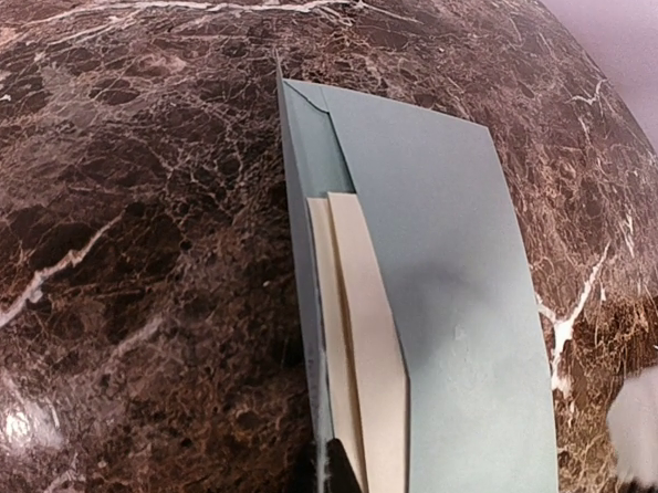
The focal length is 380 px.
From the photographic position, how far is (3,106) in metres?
0.102

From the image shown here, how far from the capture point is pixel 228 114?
13.6 centimetres

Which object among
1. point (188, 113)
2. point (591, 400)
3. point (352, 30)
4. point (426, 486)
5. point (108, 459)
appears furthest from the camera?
point (352, 30)

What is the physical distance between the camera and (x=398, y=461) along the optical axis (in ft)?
0.341

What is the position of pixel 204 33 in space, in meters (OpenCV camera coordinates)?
(-0.056, -0.097, 0.148)

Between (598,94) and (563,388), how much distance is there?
352 mm

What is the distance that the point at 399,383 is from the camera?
0.376ft

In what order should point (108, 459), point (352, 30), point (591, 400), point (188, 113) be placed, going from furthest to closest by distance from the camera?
point (352, 30) > point (591, 400) > point (188, 113) > point (108, 459)

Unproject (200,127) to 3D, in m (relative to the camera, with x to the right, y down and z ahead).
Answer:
(-0.047, -0.044, 0.130)

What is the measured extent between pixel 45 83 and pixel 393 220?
0.492ft

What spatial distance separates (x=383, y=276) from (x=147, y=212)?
0.266 ft

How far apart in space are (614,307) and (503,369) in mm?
119

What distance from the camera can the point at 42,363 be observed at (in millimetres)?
83

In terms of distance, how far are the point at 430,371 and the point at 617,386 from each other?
5.76 inches

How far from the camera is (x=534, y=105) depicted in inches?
9.29

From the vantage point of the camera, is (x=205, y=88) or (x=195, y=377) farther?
(x=205, y=88)

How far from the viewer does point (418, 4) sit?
23.1cm

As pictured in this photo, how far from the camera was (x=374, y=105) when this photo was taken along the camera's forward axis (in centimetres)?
16.4

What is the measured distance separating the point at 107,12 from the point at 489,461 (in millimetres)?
252

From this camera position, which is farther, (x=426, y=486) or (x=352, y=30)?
(x=352, y=30)

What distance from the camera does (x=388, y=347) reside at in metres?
0.118

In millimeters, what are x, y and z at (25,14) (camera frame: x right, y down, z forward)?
(-145, -114, 118)

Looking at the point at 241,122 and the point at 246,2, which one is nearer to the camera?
the point at 241,122
